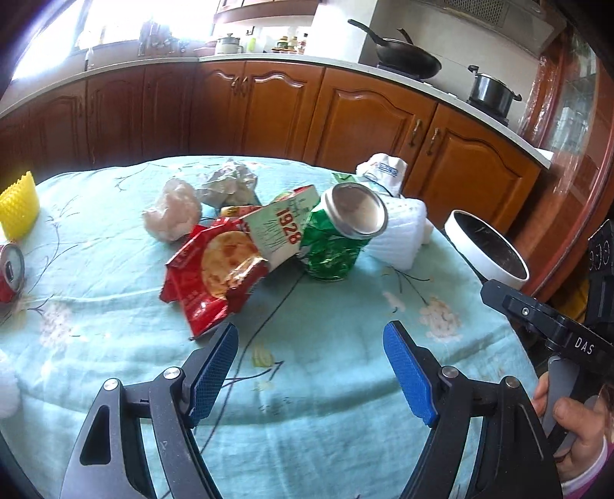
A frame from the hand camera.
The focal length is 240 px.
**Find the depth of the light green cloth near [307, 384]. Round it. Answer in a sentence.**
Its depth is about 0.16 m.

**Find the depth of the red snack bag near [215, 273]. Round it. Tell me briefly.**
Maybe 0.17 m.

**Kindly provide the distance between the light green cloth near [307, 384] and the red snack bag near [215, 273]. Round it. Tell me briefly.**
About 0.11 m, straight-line.

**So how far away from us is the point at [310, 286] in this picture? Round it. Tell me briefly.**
Around 0.23 m.

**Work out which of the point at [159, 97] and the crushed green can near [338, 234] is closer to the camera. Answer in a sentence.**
That would be the crushed green can near [338, 234].

